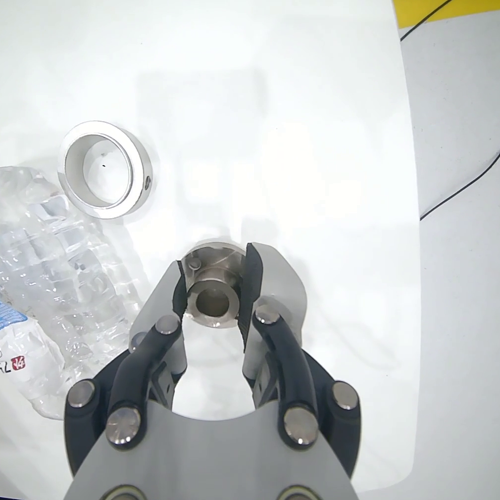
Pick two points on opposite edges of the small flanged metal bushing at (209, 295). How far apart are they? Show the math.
Physical size: about 4.4 cm
Endpoints: (206, 326), (215, 242)
Apparent size = sqrt((215 - 206)^2 + (326 - 242)^2) = 84 px
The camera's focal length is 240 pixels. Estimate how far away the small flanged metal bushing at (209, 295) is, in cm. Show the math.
Depth = focal length * physical size / apparent size = 240 * 4.4 / 84 = 12.6 cm
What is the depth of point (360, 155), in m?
0.124
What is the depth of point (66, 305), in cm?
12.9
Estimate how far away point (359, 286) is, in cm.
14.8
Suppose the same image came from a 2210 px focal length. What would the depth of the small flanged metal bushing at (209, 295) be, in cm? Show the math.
Depth = focal length * physical size / apparent size = 2210 * 4.4 / 84 = 115.8 cm
